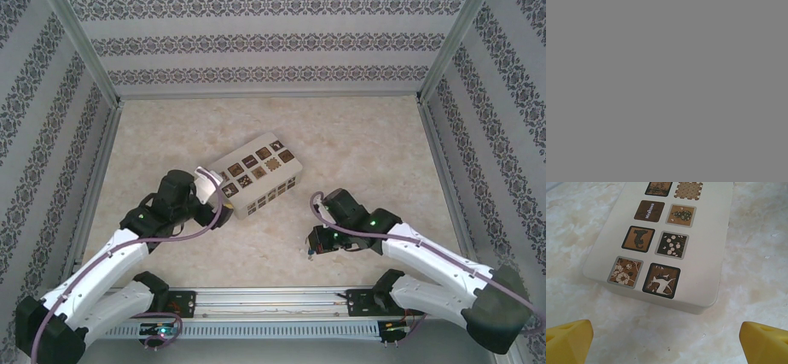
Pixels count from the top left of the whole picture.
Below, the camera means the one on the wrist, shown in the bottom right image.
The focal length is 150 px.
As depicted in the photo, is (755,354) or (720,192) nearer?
(755,354)

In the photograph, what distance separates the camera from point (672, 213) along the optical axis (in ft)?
0.709

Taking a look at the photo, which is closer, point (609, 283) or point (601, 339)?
point (609, 283)

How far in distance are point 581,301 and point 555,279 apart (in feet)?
0.272

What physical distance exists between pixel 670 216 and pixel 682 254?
0.211 ft

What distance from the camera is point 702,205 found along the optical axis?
21.6 centimetres

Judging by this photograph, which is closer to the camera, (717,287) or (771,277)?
(717,287)

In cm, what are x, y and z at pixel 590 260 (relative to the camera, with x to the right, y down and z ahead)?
(-10.2, -1.9, 20.4)

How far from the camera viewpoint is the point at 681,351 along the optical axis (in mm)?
223

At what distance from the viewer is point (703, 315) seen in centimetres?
23.9

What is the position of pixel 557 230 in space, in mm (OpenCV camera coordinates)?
(-255, -105, 349)

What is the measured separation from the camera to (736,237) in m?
0.286

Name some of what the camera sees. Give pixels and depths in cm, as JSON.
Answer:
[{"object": "cream box", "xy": [697, 258], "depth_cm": 18.6}]

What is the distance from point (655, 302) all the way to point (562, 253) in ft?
0.786

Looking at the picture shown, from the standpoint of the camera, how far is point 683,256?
0.621 ft

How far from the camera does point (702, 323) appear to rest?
0.235m

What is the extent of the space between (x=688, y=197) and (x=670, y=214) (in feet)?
0.138

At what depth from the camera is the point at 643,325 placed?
244mm
